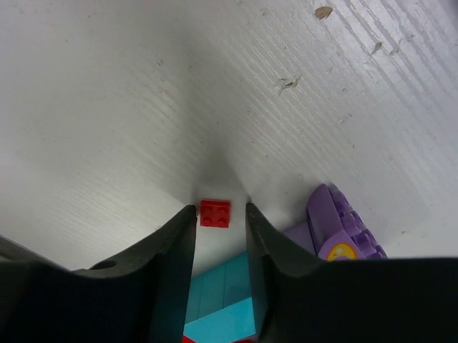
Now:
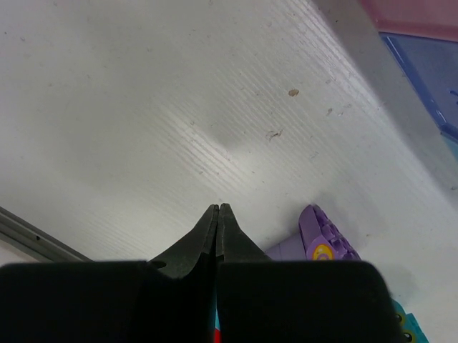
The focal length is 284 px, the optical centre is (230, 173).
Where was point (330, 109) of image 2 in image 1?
[379, 43]
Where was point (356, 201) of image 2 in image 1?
[395, 187]
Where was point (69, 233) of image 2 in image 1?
[2, 220]
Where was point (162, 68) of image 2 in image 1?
out of view
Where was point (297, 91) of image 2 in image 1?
[329, 10]
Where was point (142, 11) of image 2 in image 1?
out of view
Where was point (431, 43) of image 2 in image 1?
out of view
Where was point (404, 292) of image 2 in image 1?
hidden
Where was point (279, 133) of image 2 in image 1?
[295, 83]
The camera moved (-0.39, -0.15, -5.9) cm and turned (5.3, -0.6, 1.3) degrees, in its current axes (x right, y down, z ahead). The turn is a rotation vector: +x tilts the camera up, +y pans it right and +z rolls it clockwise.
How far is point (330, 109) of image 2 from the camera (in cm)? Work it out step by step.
Same point in image 1: (379, 43)
Lens distortion: small
Corrected for the turn = (379, 43) rotated by (-5.3, 0.6, -1.3) degrees = (375, 70)
Parallax in x = 375 − 330 = 45 px
Pixels from centre = 375 − 230 = 145 px
Depth = (focal length × move right − pixels from centre × move ahead) ÷ parallax = (284 × (-0.39) − 145 × (-5.9)) ÷ 45 = (-110.76 − (-855.5)) ÷ 45 = 744.74 ÷ 45 = 16.5 cm
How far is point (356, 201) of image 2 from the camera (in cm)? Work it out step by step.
Same point in image 1: (395, 187)
Lens distortion: small
Corrected for the turn = (395, 187) rotated by (-5.3, 0.6, -1.3) degrees = (401, 210)
Parallax in x = 401 − 356 = 45 px
Pixels from centre = 401 − 230 = 171 px
Depth = (focal length × move right − pixels from centre × move ahead) ÷ parallax = (284 × (-0.39) − 171 × (-5.9)) ÷ 45 = (-110.76 − (-1008.9)) ÷ 45 = 898.14 ÷ 45 = 20.0 cm
